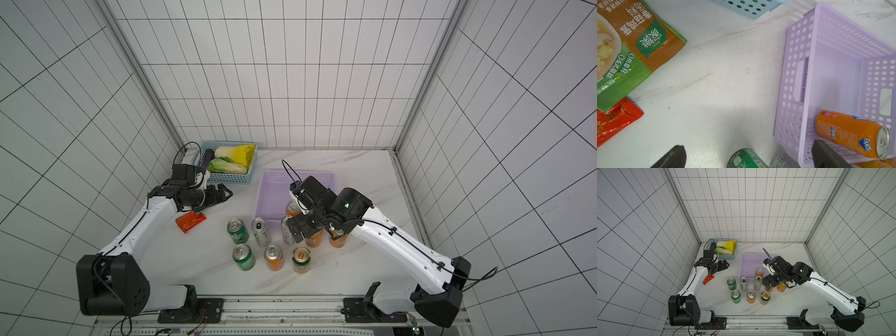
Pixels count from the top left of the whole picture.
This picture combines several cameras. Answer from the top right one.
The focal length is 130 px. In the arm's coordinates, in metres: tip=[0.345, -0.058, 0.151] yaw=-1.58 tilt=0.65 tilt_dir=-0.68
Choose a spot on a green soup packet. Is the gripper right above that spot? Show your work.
Green soup packet: at (602, 31)
Spot straight below the gripper: (707, 110)
Error right in the image ≈ -0.125 m
Error up in the image ≈ 0.103 m
Image right, in the arm's axes = (cos(yaw), sin(yaw)) = (cos(-1.58), sin(-1.58)) = (-0.009, -1.000)
Image up, in the arm's axes = (-sin(yaw), cos(yaw)) = (1.000, -0.009)
Move = error right · image right + error up · image up = -0.125 · (-0.009, -1.000) + 0.103 · (1.000, -0.009) = (0.104, 0.124) m
Target = tip + move = (0.345, -0.058) + (0.104, 0.124) = (0.449, 0.066) m
Length of the move = √(0.104² + 0.124²) = 0.162 m
Lined up (within 0.02 m)? 0.162 ≥ 0.02, so no
